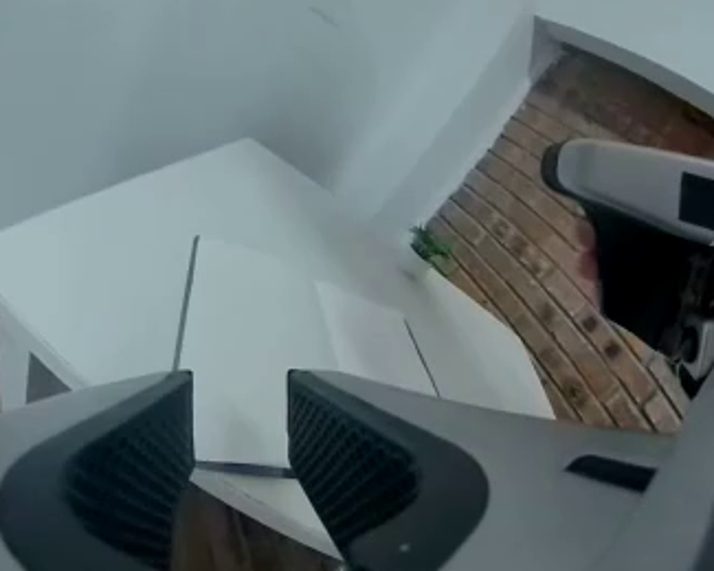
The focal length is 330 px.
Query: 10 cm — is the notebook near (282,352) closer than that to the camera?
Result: No.
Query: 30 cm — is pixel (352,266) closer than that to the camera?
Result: No.
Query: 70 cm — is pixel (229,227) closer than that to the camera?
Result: Yes.
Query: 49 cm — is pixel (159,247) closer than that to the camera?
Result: Yes.
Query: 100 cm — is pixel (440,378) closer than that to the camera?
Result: Yes.
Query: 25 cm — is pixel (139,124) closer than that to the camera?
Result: No.
